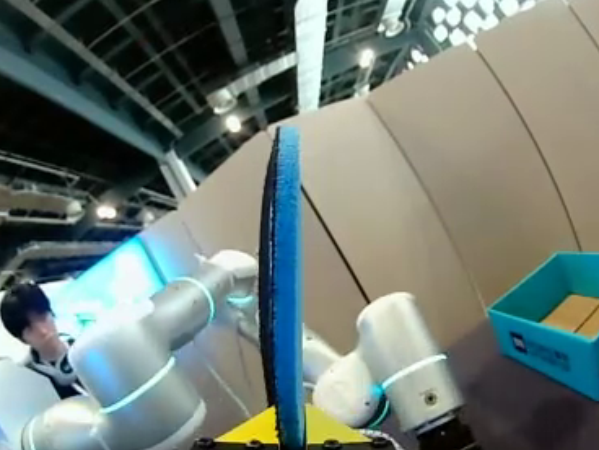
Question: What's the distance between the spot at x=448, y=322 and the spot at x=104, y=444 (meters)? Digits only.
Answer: 1.94

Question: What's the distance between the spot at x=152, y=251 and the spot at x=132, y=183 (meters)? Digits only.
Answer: 5.10

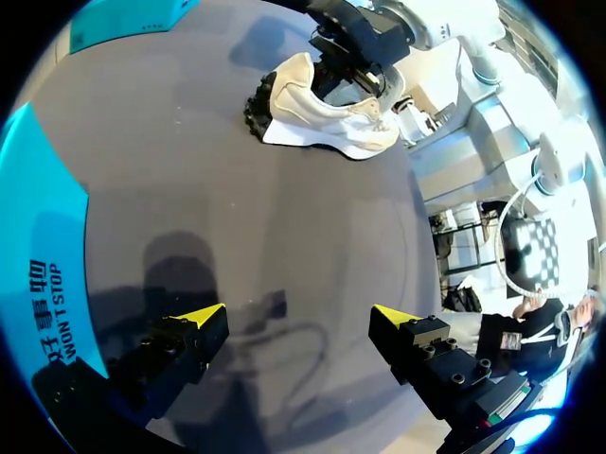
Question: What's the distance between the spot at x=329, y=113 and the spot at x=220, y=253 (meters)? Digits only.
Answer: 0.20

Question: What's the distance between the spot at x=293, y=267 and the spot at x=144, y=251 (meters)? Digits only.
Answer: 0.16

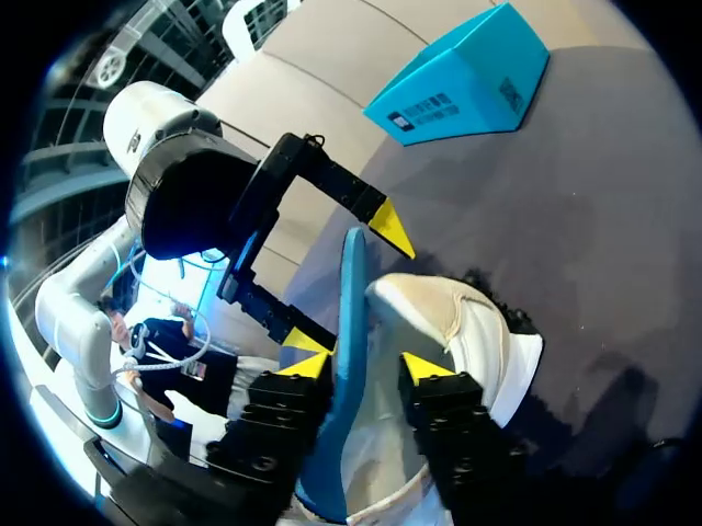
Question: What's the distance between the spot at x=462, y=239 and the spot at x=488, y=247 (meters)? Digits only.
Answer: 0.04

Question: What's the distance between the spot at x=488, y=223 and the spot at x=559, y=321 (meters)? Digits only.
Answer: 0.13

